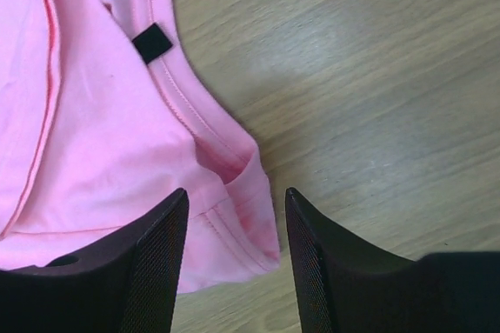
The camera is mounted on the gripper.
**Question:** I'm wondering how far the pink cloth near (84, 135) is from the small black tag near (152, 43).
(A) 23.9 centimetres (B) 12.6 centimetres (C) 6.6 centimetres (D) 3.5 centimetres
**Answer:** C

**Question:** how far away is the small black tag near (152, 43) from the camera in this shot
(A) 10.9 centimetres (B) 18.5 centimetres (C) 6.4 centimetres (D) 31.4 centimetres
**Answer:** B

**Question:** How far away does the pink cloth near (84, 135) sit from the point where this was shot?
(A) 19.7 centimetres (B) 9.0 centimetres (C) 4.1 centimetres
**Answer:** A

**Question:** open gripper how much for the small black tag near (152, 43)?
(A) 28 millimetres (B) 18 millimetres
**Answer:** B

